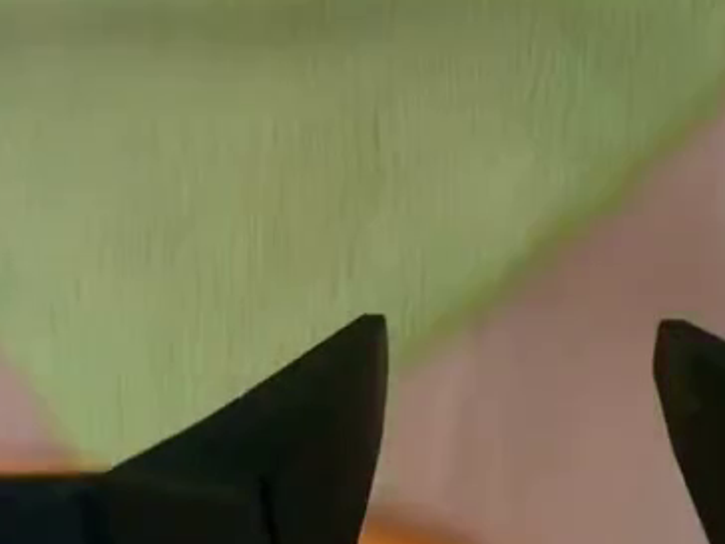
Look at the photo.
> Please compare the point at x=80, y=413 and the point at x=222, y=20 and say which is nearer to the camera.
the point at x=222, y=20
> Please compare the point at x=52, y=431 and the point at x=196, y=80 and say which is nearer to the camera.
the point at x=196, y=80
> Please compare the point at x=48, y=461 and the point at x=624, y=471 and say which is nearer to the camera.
the point at x=624, y=471
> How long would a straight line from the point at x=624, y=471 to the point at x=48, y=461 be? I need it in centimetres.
That's roughly 15.4 centimetres.
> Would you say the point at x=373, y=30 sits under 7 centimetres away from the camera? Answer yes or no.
No
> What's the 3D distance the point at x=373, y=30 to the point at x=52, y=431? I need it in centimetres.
I get 13.7 centimetres.
